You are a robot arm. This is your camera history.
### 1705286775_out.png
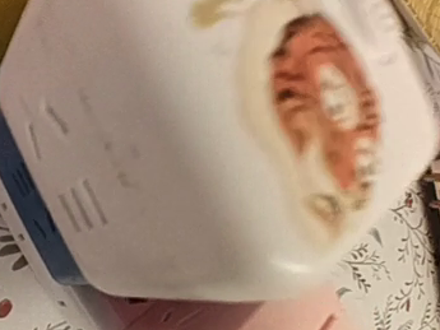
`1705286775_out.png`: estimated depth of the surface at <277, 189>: 0.046 meters.
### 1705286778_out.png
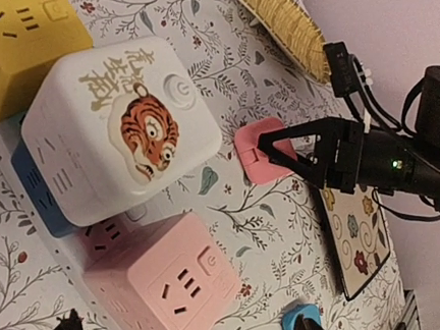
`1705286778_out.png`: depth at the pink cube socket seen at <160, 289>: 0.163 meters.
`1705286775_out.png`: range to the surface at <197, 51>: 0.044 meters.
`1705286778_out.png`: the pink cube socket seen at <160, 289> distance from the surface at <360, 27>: 0.710 meters.
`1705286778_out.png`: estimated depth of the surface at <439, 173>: 0.282 meters.
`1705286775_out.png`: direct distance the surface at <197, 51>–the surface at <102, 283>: 0.053 meters.
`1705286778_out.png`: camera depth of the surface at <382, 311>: 0.533 meters.
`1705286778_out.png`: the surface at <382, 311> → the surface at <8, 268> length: 0.580 meters.
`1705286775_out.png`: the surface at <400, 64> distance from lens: 0.070 meters.
